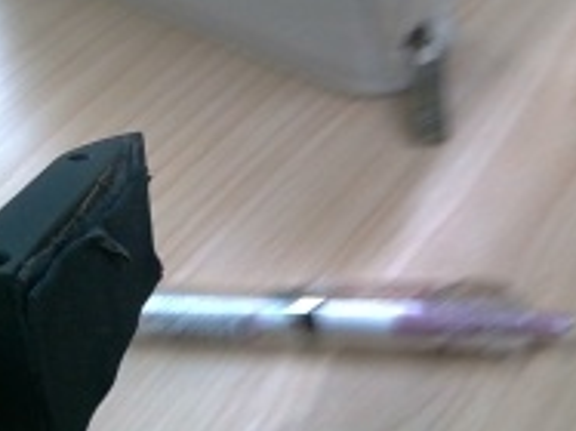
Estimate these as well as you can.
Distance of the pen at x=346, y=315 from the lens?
around 14.5 cm
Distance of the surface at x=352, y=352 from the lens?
around 14.9 cm
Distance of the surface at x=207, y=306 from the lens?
around 14.9 cm
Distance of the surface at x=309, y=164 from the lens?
around 18.2 cm
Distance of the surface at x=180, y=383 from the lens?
around 15.0 cm
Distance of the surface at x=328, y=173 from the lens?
around 17.9 cm
